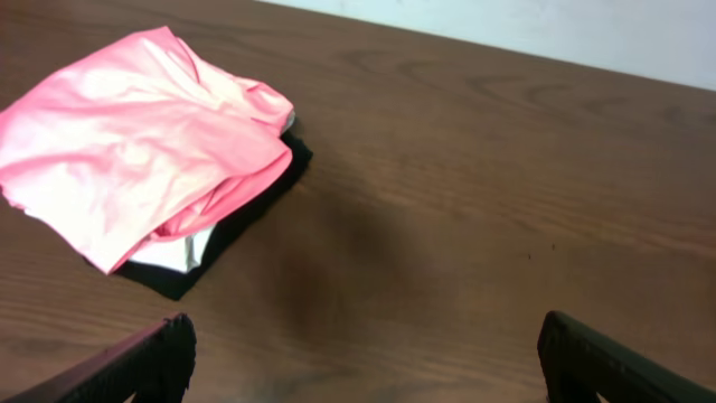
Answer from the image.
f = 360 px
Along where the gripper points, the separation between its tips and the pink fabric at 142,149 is 22 cm.
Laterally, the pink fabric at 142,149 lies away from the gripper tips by 18 cm to the left.
